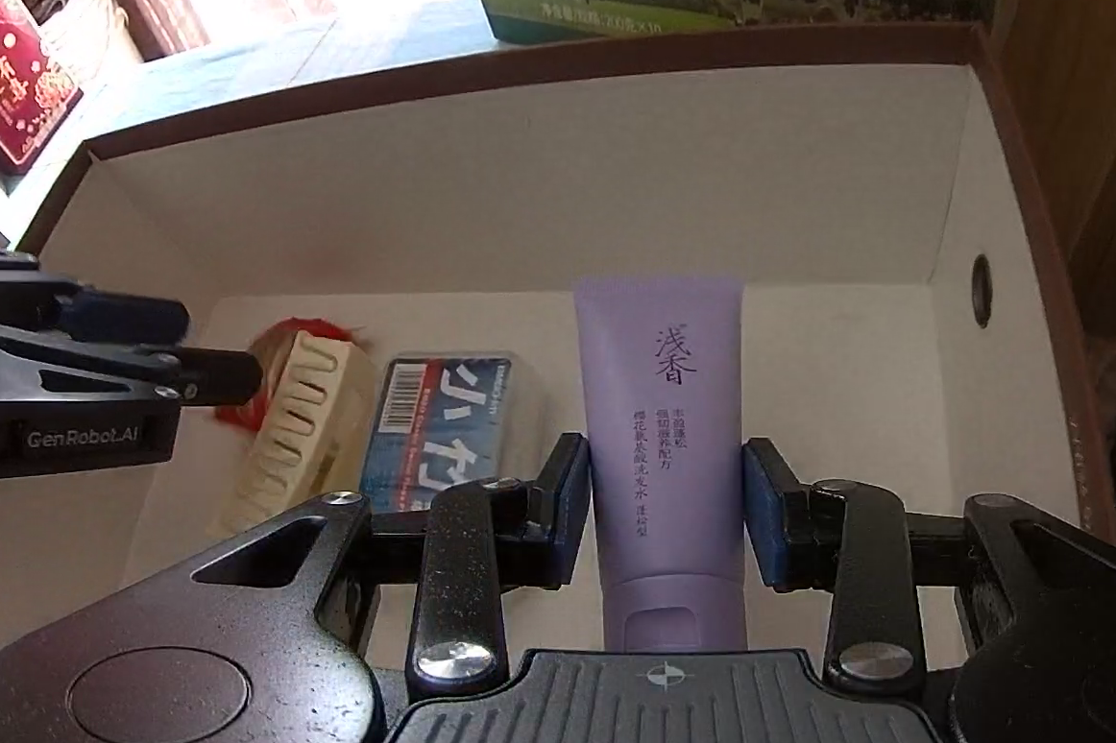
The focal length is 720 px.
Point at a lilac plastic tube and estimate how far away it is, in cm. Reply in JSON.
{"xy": [658, 343], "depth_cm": 12.5}
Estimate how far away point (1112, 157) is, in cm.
53.2
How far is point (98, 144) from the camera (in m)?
0.230
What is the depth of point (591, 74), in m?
0.192
